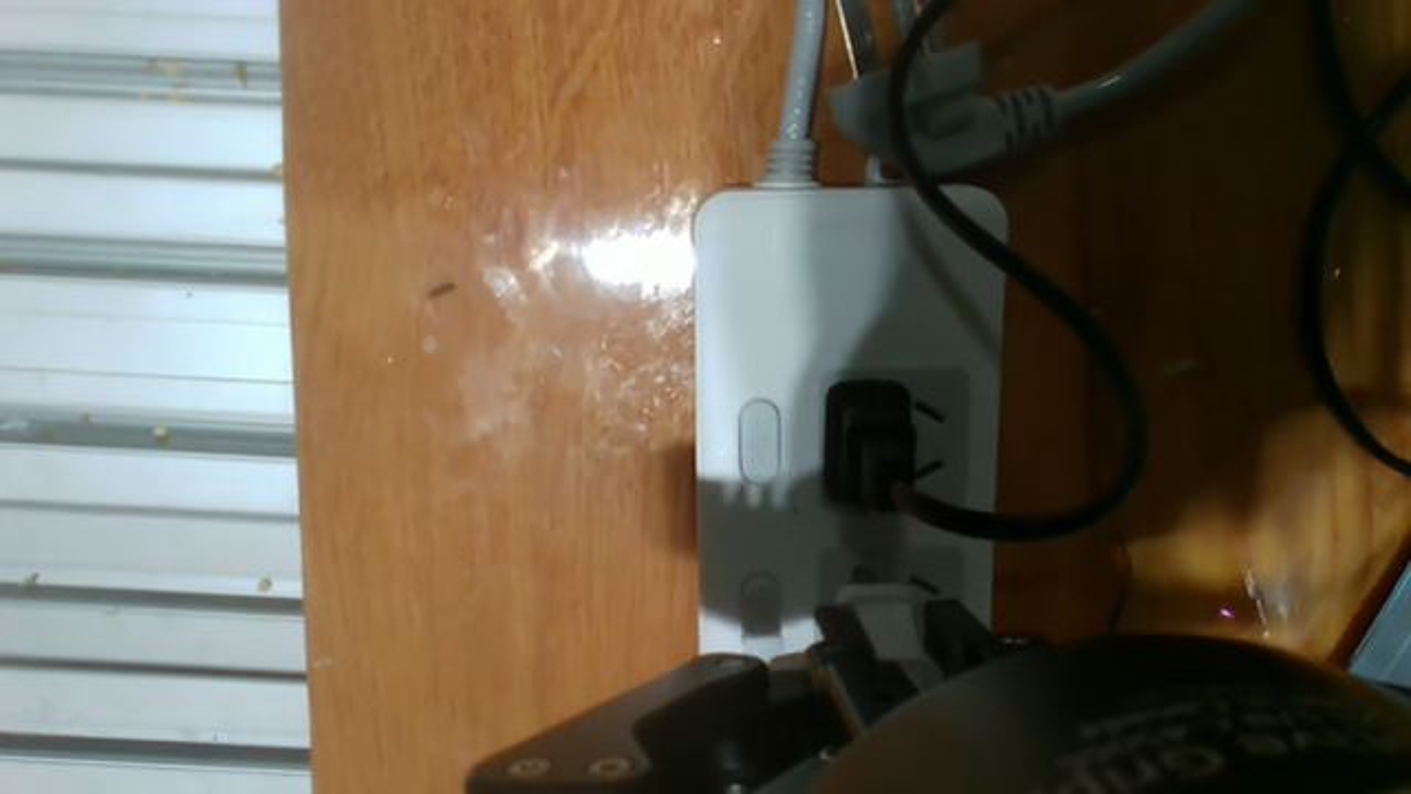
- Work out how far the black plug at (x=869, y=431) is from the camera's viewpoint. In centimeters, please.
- 21.6cm
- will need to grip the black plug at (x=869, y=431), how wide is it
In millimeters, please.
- 20mm
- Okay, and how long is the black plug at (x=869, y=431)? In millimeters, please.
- 29mm
